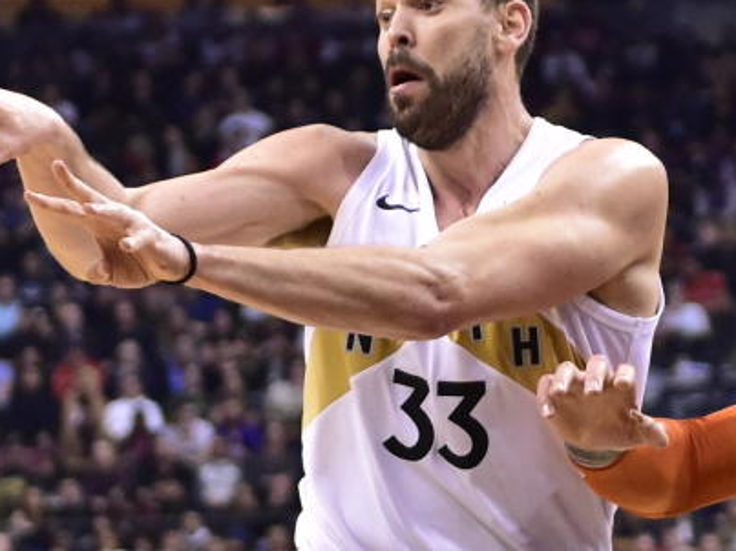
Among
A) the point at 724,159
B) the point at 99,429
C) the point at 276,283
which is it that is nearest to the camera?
the point at 276,283

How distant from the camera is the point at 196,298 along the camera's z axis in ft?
68.6

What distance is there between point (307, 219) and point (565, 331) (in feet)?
2.24

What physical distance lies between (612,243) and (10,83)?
20.1 meters

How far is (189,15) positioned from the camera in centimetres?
2622

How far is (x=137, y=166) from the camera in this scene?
22.7m

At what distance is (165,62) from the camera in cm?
2488

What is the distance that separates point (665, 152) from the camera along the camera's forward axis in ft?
77.3

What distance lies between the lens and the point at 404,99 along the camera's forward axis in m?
5.40

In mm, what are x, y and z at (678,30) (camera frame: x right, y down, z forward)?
(3276, -2593, 25782)

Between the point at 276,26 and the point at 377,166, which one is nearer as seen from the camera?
the point at 377,166

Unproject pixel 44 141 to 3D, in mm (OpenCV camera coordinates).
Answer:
(-696, -289, 5319)

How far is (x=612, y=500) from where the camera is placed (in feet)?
16.8

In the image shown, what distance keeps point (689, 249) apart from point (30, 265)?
224 inches

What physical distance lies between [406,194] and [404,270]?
715 millimetres

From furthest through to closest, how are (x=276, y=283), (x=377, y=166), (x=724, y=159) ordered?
(x=724, y=159), (x=377, y=166), (x=276, y=283)

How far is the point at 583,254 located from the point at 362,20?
21.2m

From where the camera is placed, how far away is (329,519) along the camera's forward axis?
5.36 m

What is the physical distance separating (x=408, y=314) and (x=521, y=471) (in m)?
0.59

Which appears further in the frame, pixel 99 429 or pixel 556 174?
pixel 99 429

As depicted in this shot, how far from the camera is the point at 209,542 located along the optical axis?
1625 cm

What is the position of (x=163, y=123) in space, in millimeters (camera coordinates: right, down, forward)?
(-1962, -1462, 23660)
